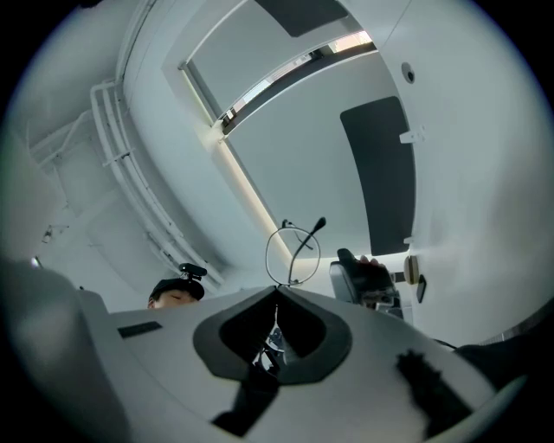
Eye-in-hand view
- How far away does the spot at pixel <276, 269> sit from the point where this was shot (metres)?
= 1.28
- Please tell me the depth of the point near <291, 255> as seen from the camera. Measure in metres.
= 1.26
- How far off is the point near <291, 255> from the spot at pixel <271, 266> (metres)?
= 0.23
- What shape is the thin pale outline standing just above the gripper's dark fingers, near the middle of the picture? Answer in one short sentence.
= It is a round ring.
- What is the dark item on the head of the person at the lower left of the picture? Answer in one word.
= Cap
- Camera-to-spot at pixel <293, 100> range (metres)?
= 0.52
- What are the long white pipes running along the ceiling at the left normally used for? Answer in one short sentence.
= They are normally used to carry things such as water, gas or wiring through a building.
